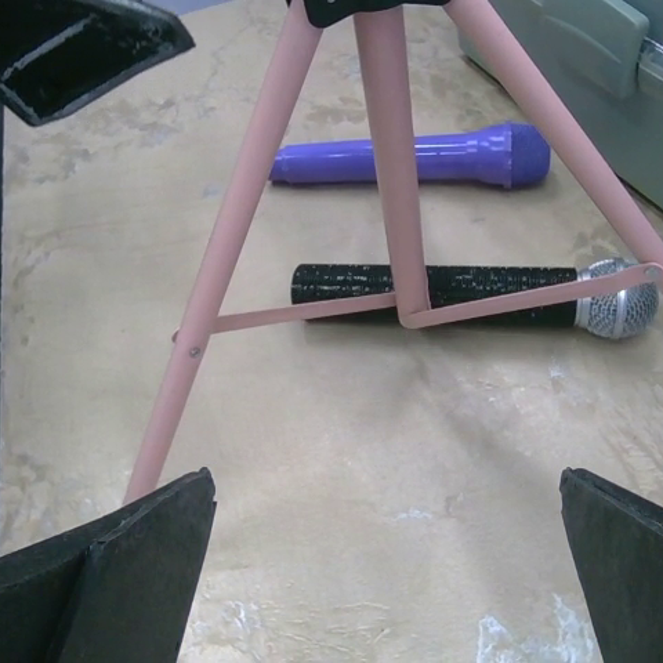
Q1. Please report the left/right offset of the black silver-headed microphone located at column 615, row 316 from the gripper. Give it in metres. Answer in JSON. Count right as positive.
A1. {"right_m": 0.135}

Q2. What's the distance between the gripper's fingertips and the purple microphone located at column 496, row 155 (metres)? Answer in JSON.
A2. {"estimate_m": 0.370}

Q3. How far must I push the gripper forward so the fingertips line up with the black silver-headed microphone located at column 615, row 316 (metres)? Answer in JSON.
A3. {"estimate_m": 0.186}

